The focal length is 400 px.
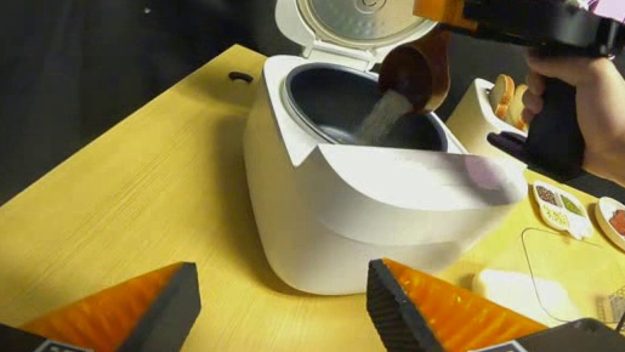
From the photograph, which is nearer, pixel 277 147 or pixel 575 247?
pixel 277 147

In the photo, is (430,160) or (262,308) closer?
(430,160)

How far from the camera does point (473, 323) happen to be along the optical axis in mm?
108

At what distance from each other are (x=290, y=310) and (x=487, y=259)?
33.3 centimetres

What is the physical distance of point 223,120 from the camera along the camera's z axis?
585mm

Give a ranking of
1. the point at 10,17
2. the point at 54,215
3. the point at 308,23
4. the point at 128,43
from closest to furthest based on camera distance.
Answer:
the point at 54,215 < the point at 308,23 < the point at 10,17 < the point at 128,43

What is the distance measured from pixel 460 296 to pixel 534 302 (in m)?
0.460

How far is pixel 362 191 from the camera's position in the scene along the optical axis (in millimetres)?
266

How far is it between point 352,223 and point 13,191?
967 millimetres

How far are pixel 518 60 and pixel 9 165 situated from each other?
1261mm

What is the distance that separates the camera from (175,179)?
45.6cm

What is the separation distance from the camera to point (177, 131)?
523mm

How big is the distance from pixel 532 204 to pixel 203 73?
0.724 metres

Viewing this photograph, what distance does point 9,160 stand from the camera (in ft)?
2.459

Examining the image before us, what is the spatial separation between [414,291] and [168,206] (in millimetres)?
347

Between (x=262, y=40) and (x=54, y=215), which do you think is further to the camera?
(x=262, y=40)

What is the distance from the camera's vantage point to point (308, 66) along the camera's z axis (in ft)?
1.482

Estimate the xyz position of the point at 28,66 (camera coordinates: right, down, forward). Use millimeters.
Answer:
(-630, -241, 659)

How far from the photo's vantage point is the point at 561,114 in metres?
0.229

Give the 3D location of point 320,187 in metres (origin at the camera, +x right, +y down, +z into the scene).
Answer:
(0.006, 0.010, 0.284)

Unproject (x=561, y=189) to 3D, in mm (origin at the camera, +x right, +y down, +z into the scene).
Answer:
(584, 73, 785)

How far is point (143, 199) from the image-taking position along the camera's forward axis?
41.2 centimetres

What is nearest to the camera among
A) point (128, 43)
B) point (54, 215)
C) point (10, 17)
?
point (54, 215)
